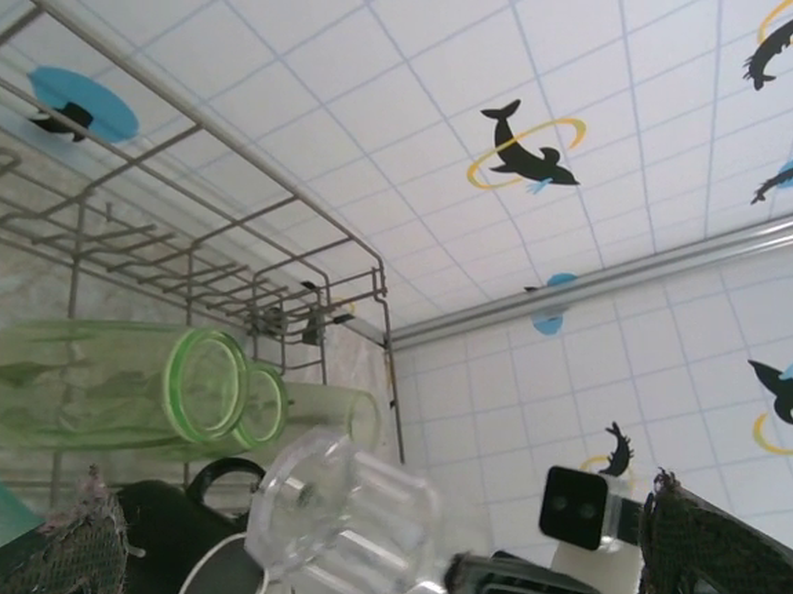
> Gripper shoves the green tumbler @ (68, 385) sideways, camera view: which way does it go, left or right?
Left
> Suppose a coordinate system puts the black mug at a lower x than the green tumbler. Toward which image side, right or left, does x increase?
Left
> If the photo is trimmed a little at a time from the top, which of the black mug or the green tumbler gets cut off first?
The green tumbler
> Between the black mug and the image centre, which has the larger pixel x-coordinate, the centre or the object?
The centre
